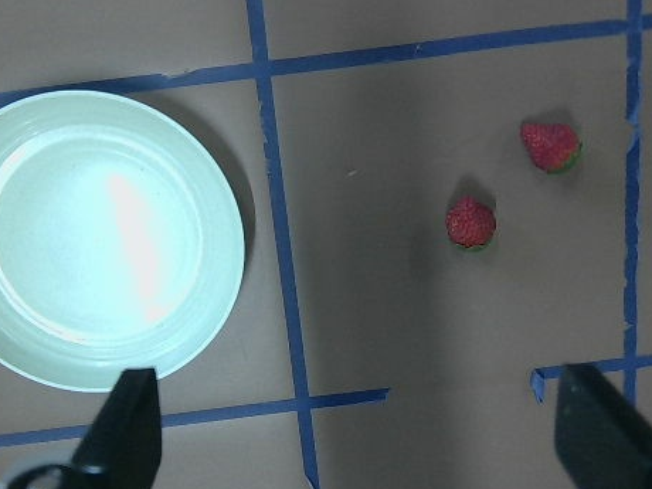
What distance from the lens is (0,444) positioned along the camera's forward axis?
0.477 m

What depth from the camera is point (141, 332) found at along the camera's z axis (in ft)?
1.479

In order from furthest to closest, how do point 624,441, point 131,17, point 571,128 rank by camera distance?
point 571,128, point 131,17, point 624,441

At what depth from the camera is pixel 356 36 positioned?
41.4 cm

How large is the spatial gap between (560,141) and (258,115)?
0.623ft

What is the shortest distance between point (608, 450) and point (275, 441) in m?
0.394

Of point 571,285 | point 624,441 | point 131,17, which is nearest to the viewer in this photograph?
point 624,441

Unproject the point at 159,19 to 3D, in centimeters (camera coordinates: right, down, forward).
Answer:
(-10.3, -13.9, 40.3)

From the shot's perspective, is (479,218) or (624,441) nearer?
(624,441)

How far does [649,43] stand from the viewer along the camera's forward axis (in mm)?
427

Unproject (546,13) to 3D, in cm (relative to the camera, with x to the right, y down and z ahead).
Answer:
(13.9, -14.6, 41.8)

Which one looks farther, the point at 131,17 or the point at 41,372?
the point at 41,372

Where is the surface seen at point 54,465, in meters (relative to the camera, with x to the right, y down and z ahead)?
(-0.042, 0.035, 0.104)

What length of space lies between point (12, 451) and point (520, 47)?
1.479ft

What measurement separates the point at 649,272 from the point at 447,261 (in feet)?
0.475

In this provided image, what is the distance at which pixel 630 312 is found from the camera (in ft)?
1.572

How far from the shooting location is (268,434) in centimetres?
48.8

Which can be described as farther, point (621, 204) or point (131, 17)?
point (621, 204)

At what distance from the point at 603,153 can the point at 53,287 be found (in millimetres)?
378

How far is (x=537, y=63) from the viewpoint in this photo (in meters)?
0.426

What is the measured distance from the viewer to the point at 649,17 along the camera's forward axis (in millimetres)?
422

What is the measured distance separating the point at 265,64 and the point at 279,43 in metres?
0.016

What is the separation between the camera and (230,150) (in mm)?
428
